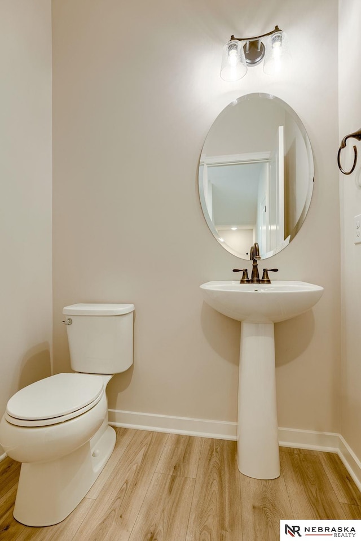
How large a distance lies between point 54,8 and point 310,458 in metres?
2.94

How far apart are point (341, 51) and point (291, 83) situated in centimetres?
25

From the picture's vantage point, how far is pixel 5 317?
1444 millimetres

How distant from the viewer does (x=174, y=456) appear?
1425mm

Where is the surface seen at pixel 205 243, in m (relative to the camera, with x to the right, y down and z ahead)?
(0.14, -0.15, 1.59)

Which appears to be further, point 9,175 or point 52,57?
point 52,57

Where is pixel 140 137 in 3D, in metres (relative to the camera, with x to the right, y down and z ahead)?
(-0.23, -0.77, 1.67)

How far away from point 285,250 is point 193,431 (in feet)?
3.69

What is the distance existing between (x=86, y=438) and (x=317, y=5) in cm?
227

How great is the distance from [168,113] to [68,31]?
33.5 inches

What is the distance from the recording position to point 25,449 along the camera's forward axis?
3.22 feet

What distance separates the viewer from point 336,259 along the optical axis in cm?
146

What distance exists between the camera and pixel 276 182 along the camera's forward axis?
155 centimetres

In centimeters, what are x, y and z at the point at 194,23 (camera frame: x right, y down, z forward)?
(8, -137, 159)

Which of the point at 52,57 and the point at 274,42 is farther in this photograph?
the point at 52,57

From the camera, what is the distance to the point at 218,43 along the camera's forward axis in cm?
156

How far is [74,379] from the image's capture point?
4.36 feet

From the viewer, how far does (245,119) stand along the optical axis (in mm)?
1547

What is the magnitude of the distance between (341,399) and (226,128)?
1.53 metres

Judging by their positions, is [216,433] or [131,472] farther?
[216,433]

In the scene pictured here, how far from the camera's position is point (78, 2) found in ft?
5.73
